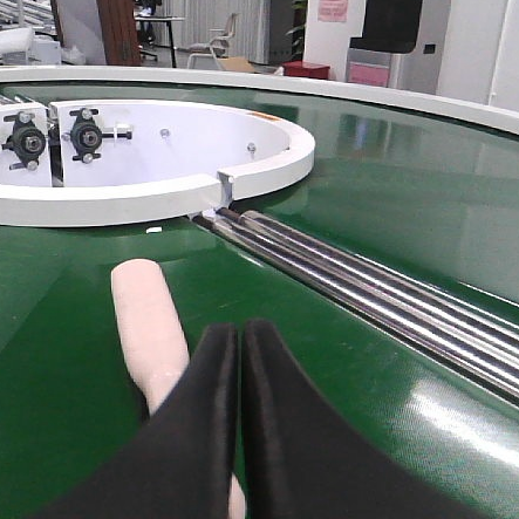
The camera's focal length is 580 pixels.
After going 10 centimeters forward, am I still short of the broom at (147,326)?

Yes

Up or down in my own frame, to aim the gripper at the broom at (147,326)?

It's down in the gripper's frame.

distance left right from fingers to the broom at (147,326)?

Approximately 5.4 centimeters left.

